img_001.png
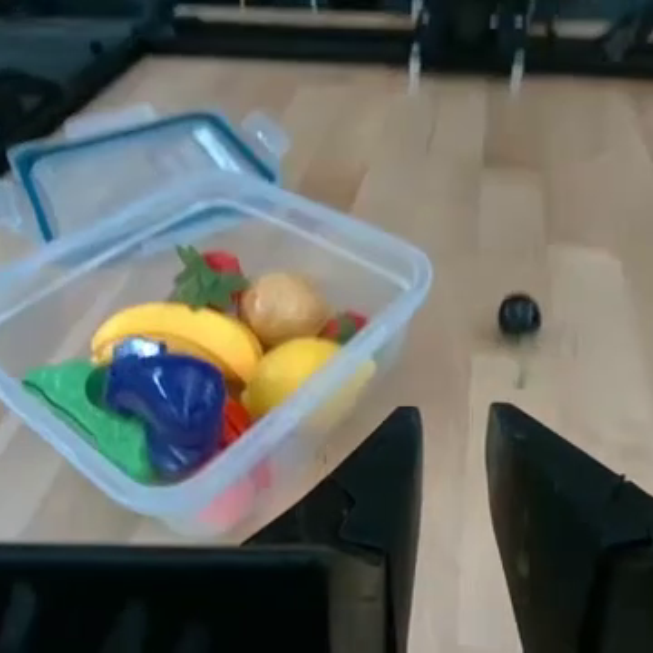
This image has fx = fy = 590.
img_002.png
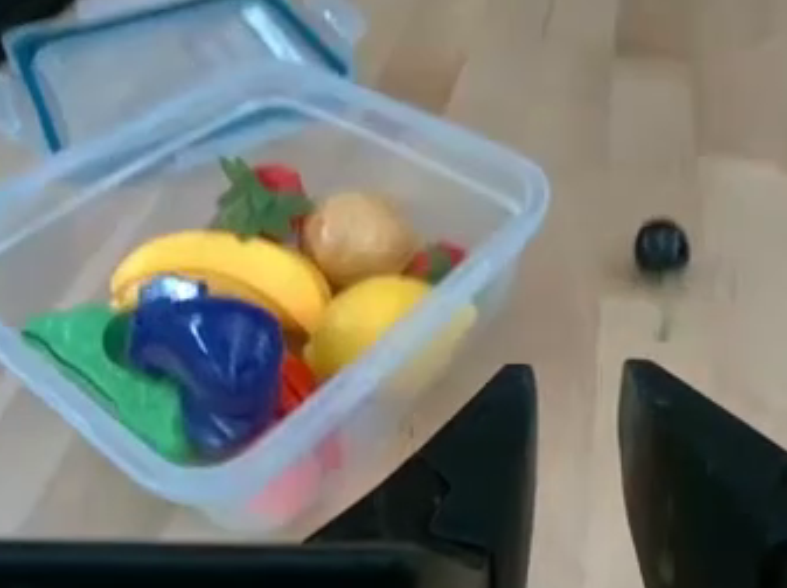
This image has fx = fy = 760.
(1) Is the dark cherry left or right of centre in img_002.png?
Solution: right
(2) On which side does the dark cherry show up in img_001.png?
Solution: right
